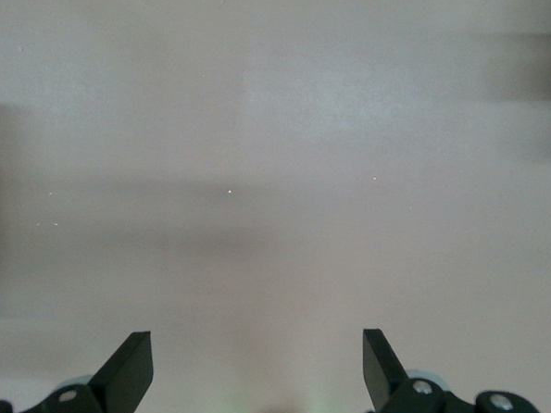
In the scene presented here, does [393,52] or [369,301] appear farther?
[369,301]

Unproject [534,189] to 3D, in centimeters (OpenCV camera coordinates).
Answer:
(44.5, -2.9, 60.1)

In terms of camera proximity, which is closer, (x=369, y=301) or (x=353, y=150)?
(x=353, y=150)

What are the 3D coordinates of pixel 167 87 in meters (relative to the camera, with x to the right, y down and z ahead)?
(-0.177, -0.195, 0.588)

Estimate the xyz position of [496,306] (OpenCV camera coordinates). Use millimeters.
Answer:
(406, 185, 645)

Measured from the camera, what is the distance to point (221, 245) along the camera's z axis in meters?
0.638

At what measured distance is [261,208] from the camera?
24.52 inches

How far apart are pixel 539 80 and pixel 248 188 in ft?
1.660

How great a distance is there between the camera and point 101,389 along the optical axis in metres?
0.114

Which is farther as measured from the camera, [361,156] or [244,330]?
[244,330]

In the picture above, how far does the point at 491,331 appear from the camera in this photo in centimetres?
65.5

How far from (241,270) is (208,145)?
0.227 meters

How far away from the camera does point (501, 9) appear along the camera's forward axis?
0.548 meters

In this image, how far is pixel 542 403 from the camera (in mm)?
681

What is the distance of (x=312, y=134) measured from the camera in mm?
596

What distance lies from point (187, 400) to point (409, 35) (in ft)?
2.533

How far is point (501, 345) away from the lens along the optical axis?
66.0cm

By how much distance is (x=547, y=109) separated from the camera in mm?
575

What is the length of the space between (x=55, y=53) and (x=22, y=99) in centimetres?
9.6

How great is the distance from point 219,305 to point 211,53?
43.6cm

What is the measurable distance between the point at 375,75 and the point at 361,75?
22mm
